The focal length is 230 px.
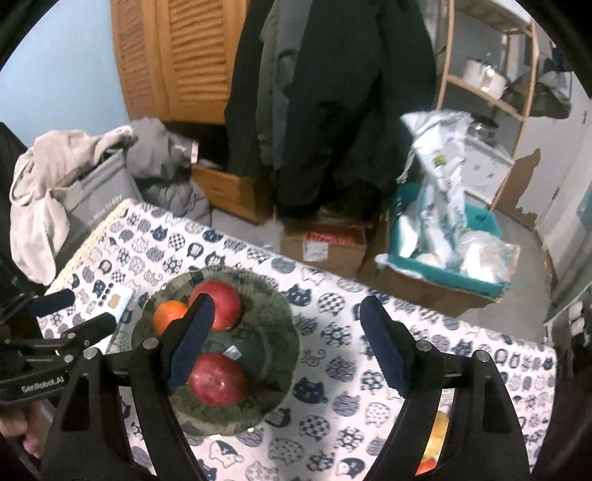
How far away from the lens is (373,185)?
52.5cm

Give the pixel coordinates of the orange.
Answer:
(168, 315)

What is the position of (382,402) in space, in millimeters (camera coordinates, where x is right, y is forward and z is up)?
(130, 231, -221)

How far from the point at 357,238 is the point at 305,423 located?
0.58 metres

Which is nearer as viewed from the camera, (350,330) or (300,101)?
(350,330)

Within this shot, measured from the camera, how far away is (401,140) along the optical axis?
1.357 ft

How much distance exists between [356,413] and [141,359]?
0.28 m

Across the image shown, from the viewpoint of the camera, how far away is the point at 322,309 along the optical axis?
31.9 centimetres

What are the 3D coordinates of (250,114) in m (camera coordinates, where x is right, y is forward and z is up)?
(-0.086, 0.488, 0.301)

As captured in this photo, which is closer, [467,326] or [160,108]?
[467,326]

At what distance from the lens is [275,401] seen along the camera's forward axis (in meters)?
0.23

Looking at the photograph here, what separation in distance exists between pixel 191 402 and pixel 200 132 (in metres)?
0.97

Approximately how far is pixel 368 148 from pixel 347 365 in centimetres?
45.9

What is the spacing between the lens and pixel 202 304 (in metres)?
0.10

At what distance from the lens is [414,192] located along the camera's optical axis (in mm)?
538

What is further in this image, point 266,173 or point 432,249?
point 266,173

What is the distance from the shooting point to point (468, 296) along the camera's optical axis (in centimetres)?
40.3

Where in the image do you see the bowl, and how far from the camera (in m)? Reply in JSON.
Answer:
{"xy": [281, 333], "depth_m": 0.302}

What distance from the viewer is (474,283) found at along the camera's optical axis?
1.204ft
